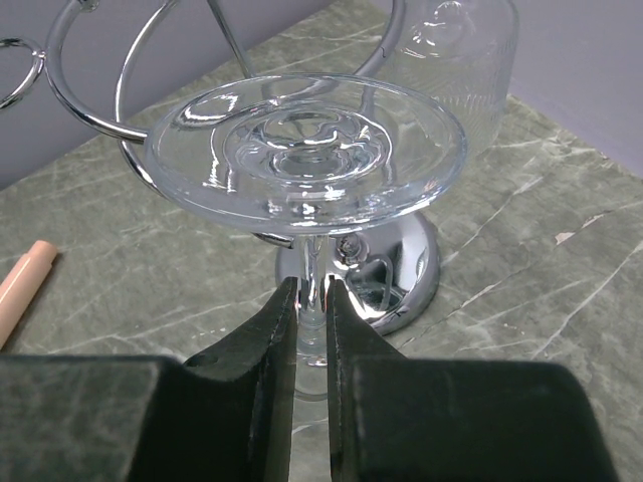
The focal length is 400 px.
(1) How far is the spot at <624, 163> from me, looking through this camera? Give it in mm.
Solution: 348 millimetres
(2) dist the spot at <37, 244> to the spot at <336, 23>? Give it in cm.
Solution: 49.3 centimetres
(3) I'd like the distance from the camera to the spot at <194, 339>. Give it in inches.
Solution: 14.3 inches
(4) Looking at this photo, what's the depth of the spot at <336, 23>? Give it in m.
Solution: 0.583 metres
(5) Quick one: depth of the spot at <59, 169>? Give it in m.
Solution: 0.565 metres
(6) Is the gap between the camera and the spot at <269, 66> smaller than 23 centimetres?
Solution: no
